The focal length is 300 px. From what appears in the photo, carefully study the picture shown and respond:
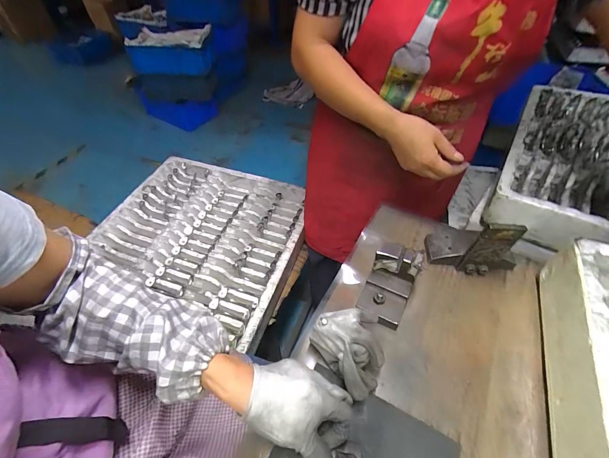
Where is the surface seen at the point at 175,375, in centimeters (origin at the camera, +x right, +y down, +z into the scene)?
(-12.3, 14.0, 28.6)

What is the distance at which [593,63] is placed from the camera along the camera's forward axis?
1.947 meters

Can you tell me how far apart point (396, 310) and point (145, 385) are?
0.378m

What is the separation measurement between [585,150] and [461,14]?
537 mm

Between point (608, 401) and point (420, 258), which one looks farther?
point (420, 258)

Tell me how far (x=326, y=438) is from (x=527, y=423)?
0.239 metres

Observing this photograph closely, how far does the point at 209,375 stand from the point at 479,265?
415 mm

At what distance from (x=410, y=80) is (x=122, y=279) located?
494 millimetres

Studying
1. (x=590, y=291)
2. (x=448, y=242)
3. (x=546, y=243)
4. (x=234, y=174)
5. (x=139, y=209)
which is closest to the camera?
(x=590, y=291)

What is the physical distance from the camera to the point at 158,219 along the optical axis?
2.941 feet

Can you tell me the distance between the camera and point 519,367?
15.28 inches

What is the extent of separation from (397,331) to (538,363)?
185 millimetres

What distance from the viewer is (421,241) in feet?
1.724

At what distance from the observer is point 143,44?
1.786 meters

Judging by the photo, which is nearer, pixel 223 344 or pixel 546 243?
pixel 223 344

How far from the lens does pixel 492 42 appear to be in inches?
15.59

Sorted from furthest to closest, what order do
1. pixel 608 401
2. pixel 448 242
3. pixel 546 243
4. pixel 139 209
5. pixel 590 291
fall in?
pixel 139 209 → pixel 546 243 → pixel 448 242 → pixel 590 291 → pixel 608 401

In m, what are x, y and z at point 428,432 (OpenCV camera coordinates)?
(0.138, 0.226, 0.333)

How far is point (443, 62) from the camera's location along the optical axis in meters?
0.433

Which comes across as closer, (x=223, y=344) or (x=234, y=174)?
(x=223, y=344)

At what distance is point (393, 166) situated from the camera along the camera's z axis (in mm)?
580

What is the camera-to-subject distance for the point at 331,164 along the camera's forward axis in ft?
2.055

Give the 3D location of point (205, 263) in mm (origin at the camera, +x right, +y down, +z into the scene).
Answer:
(-255, 89, 767)
